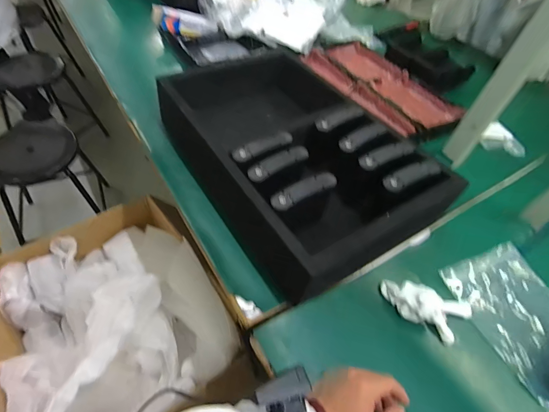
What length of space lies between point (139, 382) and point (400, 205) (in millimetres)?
742

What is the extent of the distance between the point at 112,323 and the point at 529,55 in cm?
103.8

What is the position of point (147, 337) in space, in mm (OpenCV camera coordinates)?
(-320, 331, 777)

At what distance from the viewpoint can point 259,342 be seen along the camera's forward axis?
0.490m

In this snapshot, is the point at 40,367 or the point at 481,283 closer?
the point at 481,283

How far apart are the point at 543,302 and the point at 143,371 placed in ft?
2.831

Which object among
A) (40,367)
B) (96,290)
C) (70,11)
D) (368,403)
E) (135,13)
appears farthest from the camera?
(70,11)

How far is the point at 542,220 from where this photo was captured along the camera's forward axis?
70.4cm

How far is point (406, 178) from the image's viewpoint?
586 millimetres

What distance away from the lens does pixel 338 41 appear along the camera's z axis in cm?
118.5

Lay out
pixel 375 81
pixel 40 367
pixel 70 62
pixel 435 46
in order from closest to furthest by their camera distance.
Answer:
pixel 40 367, pixel 375 81, pixel 435 46, pixel 70 62

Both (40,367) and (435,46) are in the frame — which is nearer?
(40,367)

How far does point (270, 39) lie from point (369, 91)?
1.213 ft

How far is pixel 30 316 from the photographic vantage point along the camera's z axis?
33.84 inches

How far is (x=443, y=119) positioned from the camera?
0.920 metres

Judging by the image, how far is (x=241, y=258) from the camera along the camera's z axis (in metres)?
0.589

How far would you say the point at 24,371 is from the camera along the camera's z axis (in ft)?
2.279

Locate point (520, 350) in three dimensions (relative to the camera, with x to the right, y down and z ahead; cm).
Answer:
(38.4, 22.9, 55.6)

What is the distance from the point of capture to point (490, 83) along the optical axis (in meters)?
0.688

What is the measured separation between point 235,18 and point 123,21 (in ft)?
2.636

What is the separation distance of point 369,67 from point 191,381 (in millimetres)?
1090

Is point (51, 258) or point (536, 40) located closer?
point (536, 40)

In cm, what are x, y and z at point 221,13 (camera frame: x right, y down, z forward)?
(-18.1, -64.1, 106.0)
